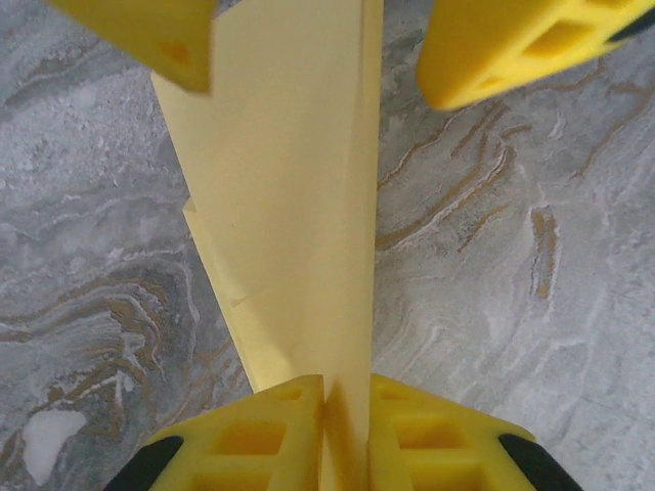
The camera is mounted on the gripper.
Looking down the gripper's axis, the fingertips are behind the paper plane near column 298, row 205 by 4.2cm.
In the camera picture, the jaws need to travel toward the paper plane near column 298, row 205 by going up.
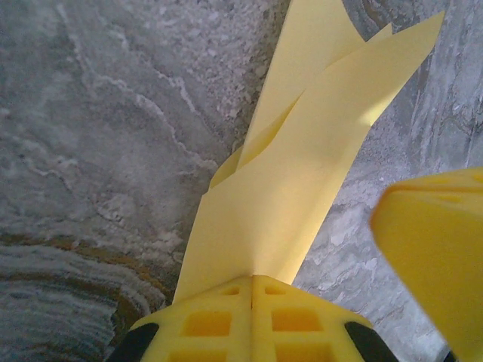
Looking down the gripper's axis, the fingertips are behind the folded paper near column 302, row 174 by 1.5cm.
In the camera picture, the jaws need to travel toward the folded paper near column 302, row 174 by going up.
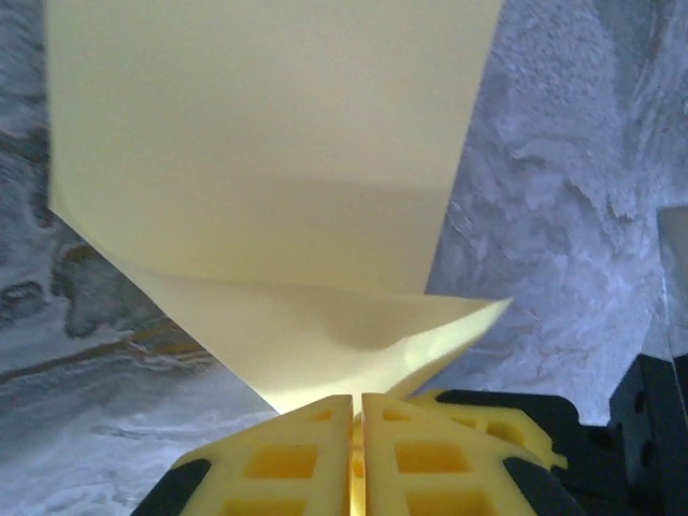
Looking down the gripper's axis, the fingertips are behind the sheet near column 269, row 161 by 2.3cm.
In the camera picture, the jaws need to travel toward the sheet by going up.
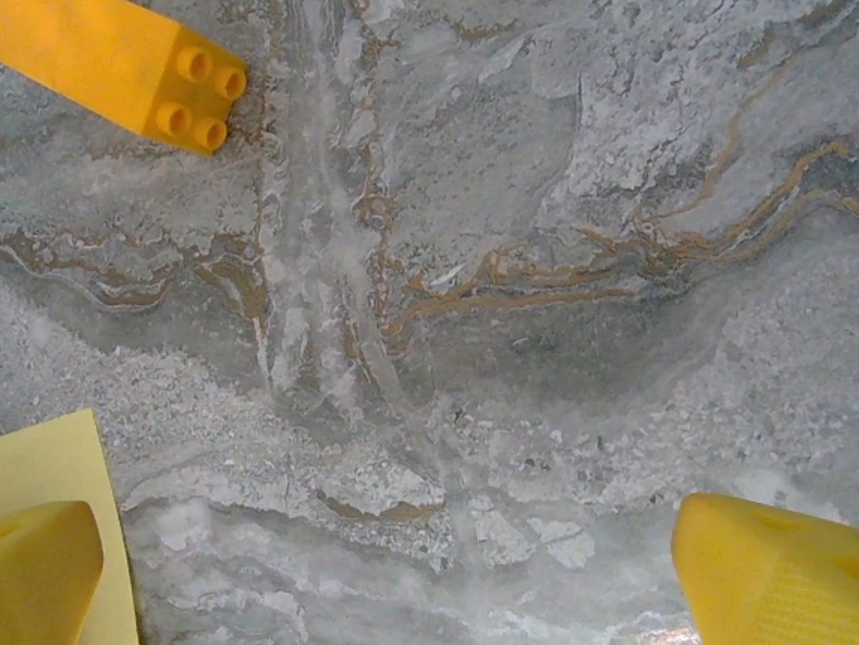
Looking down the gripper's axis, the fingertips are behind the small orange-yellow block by 10.7cm.
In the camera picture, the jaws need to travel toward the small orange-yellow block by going up.
